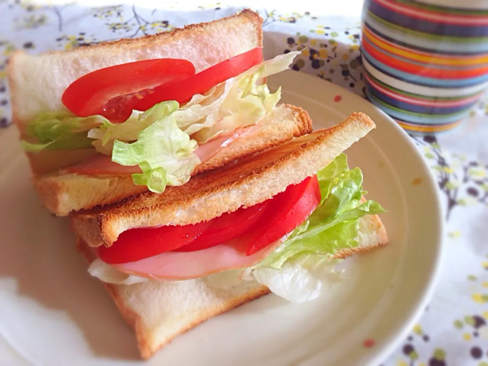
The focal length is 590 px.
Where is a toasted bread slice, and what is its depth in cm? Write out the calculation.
Pixel: (199, 296)
Edges: (125, 319), (387, 238)
Apparent size = √((387 - 125)² + (319 - 238)²) = 274 px
Physical size ≈ 11.3 cm
Distance = focal length · physical size / apparent size = 590 · 11.3 / 274 = 24.3 cm
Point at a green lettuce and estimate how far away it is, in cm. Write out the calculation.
Pixel: (165, 127)
Edges: (27, 149), (279, 98)
Apparent size = √((279 - 27)² + (149 - 98)²) = 257 px
Physical size ≈ 10.4 cm
Distance = focal length · physical size / apparent size = 590 · 10.4 / 257 = 23.9 cm
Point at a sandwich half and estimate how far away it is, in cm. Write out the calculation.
Pixel: (233, 235)
Edges: (103, 283), (362, 189)
Apparent size = √((362 - 103)² + (283 - 189)²) = 276 px
Physical size ≈ 11.2 cm
Distance = focal length · physical size / apparent size = 590 · 11.2 / 276 = 23.9 cm
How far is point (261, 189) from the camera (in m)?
0.230
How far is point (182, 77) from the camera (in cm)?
25.1
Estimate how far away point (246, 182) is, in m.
0.229
